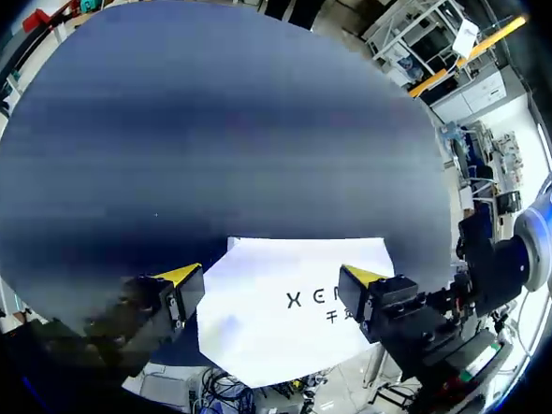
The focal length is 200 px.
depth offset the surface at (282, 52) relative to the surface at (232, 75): 4.8 cm
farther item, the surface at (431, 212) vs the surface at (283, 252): The surface at (431, 212)
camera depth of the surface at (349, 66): 36.8 cm
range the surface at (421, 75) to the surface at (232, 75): 343.6 cm
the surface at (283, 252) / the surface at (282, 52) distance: 35.3 cm
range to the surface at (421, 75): 193.0 cm
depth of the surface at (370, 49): 208.9 cm
